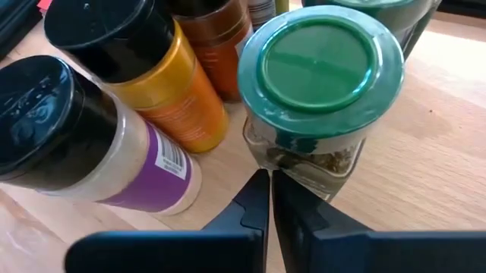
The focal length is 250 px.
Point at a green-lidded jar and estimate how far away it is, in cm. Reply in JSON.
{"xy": [321, 65], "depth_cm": 6.6}
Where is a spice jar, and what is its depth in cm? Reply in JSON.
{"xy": [122, 38], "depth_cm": 8.6}
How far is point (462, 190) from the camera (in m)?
0.14
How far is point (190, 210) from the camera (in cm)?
16.9
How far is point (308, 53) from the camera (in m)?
0.07
